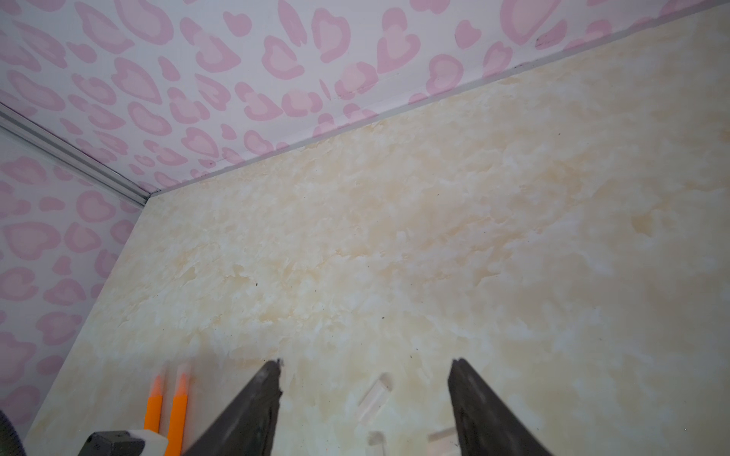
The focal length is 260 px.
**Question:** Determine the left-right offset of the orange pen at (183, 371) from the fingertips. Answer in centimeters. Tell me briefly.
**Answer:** For the orange pen at (183, 371): 24.4 centimetres to the left.

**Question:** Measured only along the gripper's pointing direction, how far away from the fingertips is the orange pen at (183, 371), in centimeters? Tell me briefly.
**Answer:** About 17.2 centimetres.

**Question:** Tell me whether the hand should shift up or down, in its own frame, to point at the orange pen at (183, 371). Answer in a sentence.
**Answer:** In the tool frame, the vertical direction toward the orange pen at (183, 371) is down.

